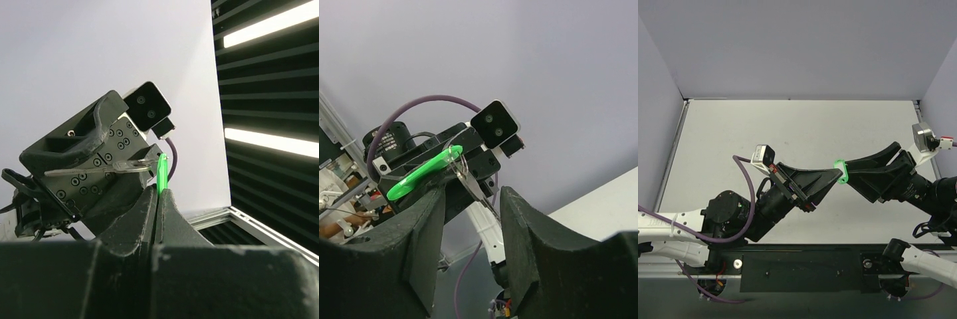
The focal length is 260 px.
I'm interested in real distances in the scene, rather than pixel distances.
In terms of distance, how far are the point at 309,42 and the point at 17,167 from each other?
5.965 feet

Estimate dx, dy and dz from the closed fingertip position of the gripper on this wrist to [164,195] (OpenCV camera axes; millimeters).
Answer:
(2, -1, -24)

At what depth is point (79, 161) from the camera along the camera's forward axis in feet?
0.643

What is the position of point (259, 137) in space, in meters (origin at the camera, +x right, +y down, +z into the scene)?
(0.882, -0.197, 2.289)

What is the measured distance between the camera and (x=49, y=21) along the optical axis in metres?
0.586

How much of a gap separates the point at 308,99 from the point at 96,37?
1.677 meters

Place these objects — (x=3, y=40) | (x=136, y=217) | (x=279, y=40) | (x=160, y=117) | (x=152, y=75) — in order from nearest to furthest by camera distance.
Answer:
(x=136, y=217)
(x=160, y=117)
(x=3, y=40)
(x=152, y=75)
(x=279, y=40)

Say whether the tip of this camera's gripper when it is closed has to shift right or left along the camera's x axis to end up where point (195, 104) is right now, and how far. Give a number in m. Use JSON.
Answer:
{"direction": "right", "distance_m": 0.101}

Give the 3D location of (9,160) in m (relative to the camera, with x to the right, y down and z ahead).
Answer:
(-0.344, 0.002, 0.604)

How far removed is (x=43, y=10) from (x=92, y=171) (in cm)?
54.1

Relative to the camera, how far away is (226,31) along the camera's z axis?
2.338m

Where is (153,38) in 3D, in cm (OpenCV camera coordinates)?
(-1.4, -30.7, 66.6)

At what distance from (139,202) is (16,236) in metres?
0.330

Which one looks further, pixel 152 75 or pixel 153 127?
pixel 152 75

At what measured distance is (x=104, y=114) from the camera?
0.685ft

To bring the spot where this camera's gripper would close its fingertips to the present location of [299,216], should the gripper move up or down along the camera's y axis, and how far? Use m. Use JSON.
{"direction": "down", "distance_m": 0.442}

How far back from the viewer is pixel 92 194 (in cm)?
20.5

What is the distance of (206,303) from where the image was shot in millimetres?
29

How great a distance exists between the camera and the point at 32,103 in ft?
1.970

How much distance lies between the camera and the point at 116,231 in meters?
0.085

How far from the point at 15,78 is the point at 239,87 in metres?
2.279

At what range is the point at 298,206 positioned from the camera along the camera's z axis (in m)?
2.018

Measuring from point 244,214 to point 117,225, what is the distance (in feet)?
2.358

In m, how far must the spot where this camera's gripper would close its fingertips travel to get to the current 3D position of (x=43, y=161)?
0.090

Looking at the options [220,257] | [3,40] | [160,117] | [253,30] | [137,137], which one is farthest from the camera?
[253,30]

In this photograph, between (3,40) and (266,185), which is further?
(266,185)

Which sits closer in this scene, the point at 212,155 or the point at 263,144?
the point at 212,155
